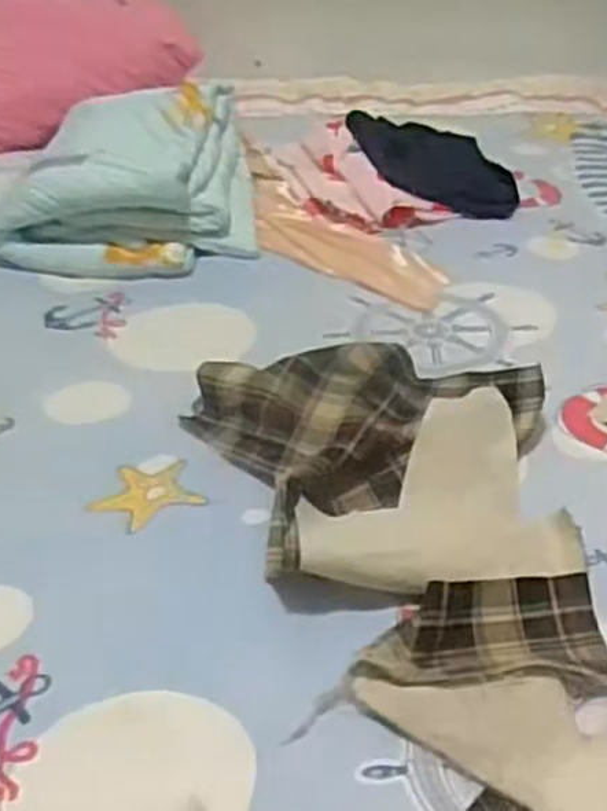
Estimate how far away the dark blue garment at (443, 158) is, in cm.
152.1
